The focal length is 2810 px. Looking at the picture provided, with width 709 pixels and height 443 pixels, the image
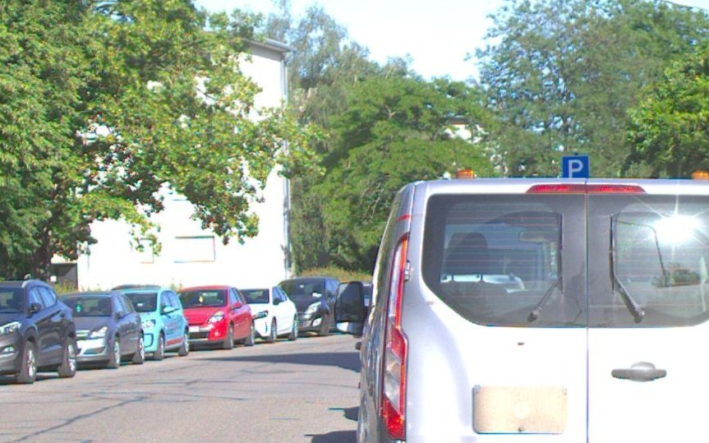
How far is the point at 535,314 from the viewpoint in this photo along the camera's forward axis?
1198 cm

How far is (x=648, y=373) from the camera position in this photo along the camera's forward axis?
12.0 meters

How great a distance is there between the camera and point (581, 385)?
12.4 m

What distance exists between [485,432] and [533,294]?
0.63 metres

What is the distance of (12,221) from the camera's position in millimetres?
76903

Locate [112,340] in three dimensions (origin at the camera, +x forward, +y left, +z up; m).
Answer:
(51.24, 4.39, -2.16)

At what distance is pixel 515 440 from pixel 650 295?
0.85 metres

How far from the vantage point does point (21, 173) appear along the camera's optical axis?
71079mm

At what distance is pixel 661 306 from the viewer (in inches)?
475

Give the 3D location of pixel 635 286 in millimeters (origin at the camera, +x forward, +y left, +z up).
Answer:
(12093, -1206, -277)

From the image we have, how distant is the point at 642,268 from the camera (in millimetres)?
12009

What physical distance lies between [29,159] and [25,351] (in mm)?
29484

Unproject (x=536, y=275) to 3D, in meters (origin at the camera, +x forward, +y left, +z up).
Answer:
(12.07, -0.78, -0.23)

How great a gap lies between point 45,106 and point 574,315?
61531 millimetres

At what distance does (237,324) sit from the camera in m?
63.4

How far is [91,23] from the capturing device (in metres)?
77.3
